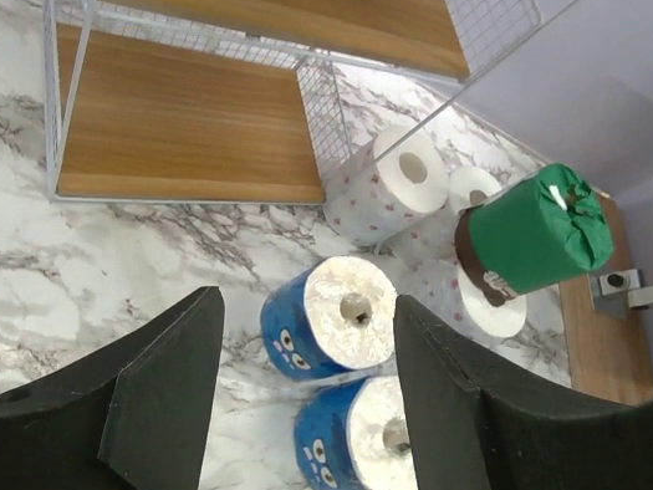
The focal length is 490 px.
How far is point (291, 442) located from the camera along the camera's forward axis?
1.605 feet

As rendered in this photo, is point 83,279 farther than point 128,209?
No

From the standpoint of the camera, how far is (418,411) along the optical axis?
112mm

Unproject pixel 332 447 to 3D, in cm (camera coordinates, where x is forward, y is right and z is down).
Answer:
(43.1, 0.5, 18.0)

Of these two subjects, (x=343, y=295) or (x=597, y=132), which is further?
(x=597, y=132)

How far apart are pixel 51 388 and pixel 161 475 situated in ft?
0.11

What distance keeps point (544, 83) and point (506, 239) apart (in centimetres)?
44.4

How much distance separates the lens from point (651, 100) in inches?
31.93

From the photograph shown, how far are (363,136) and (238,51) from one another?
204mm

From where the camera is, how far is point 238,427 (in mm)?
466

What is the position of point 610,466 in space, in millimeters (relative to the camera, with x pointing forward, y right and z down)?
(43, 25, 20)

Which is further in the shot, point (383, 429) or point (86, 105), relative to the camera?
point (86, 105)

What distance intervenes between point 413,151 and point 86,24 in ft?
1.23

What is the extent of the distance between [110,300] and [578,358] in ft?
2.30

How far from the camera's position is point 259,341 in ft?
1.67

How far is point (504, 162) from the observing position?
34.01 inches

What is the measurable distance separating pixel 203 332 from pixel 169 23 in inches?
8.83

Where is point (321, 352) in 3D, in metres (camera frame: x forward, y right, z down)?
(0.429, -0.004, 0.095)

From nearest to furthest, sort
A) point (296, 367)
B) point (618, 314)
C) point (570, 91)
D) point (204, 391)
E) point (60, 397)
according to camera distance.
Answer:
point (60, 397)
point (204, 391)
point (296, 367)
point (570, 91)
point (618, 314)

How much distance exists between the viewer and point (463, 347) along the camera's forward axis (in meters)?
0.10

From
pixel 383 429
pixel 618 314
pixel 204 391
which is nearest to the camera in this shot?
pixel 204 391

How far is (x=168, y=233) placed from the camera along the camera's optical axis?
1.620 feet

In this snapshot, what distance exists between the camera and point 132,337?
0.10 meters
